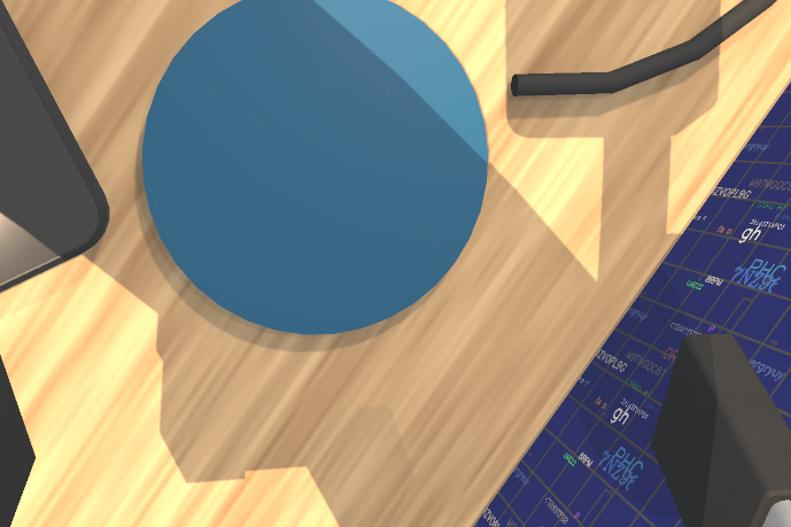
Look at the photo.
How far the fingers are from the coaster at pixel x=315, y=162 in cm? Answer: 8.7 cm
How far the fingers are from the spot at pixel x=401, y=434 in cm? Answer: 9.5 cm
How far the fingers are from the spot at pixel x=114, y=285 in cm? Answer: 9.5 cm
